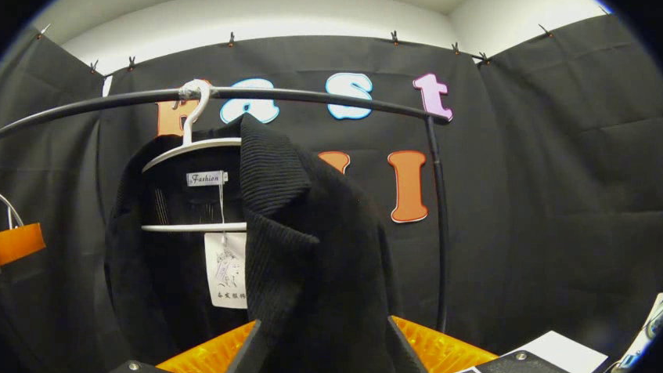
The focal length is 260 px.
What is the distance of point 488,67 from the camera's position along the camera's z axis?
4.378ft

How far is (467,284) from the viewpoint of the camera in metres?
0.985

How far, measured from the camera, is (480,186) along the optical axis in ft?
3.605

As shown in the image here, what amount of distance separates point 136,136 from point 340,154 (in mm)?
895

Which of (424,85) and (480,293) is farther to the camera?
(424,85)

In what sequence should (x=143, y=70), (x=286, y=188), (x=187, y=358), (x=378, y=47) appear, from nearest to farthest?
(x=187, y=358)
(x=286, y=188)
(x=143, y=70)
(x=378, y=47)

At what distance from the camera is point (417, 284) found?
3.172 feet

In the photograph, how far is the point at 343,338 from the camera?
18.4 cm

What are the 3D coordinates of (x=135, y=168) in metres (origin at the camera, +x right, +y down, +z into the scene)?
(-0.265, -0.035, 0.263)

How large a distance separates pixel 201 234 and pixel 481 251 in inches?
47.23

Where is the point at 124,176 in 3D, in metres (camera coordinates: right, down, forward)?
(-0.273, -0.022, 0.246)

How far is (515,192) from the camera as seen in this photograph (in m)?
1.083

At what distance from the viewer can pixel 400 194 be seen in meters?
1.031

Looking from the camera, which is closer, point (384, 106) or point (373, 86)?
point (384, 106)

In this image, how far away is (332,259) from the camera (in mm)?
201

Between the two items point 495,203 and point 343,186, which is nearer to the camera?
point 343,186

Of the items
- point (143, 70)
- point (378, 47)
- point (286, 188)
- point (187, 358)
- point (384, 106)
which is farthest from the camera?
point (378, 47)

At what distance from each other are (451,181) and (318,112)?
0.708 m

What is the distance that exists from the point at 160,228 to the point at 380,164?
90.5 cm

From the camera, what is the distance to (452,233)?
3.382 ft

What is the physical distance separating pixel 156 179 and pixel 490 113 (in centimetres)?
161.2

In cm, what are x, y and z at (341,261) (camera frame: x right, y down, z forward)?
(0.9, 7.0, 20.0)

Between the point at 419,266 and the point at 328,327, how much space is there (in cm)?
91.8
